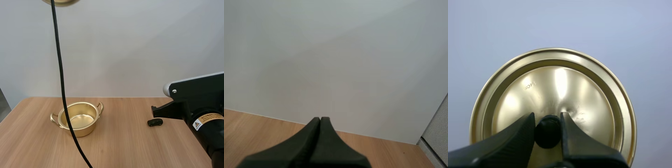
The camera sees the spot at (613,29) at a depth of 322 millimetres.
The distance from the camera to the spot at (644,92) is 325 millimetres.
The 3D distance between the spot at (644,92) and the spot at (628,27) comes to 159 millimetres.
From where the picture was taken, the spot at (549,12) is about 318 millimetres away.
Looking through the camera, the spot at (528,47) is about 313 millimetres away.
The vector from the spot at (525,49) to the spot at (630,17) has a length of 260 millimetres.
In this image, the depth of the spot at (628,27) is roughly 323 millimetres.
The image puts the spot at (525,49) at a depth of 313 millimetres.
